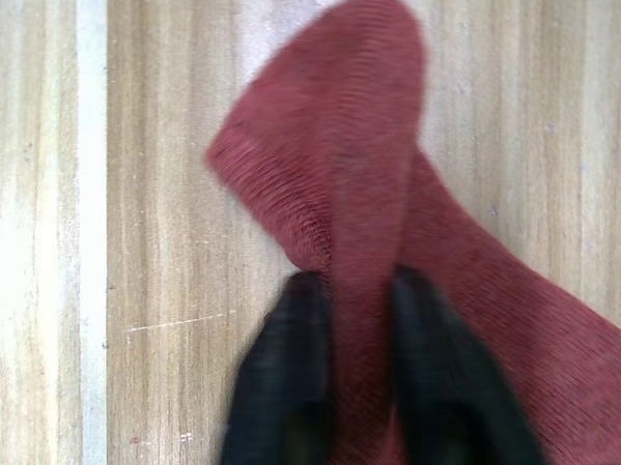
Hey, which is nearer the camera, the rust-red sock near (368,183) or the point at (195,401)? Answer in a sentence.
The nearer to the camera, of the rust-red sock near (368,183) and the point at (195,401), is the rust-red sock near (368,183).
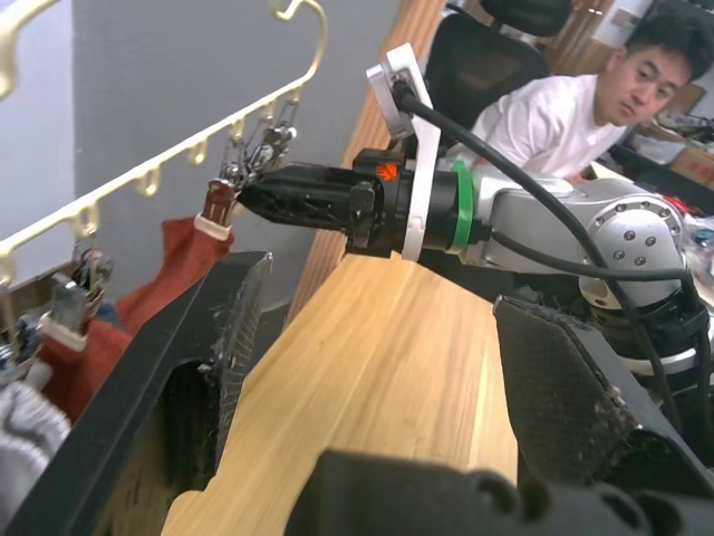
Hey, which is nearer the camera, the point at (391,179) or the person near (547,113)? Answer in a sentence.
The nearer to the camera, of the point at (391,179) and the person near (547,113), is the point at (391,179).
